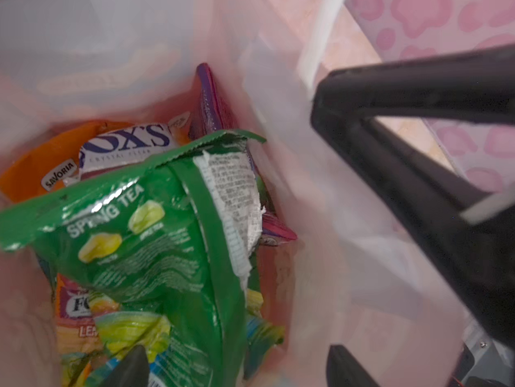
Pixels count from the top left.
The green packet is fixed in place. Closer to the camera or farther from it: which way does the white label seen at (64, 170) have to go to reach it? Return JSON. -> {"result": "closer"}
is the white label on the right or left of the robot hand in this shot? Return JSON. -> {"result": "left"}
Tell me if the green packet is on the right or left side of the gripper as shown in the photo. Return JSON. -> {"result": "left"}
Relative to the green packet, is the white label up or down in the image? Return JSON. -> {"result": "up"}
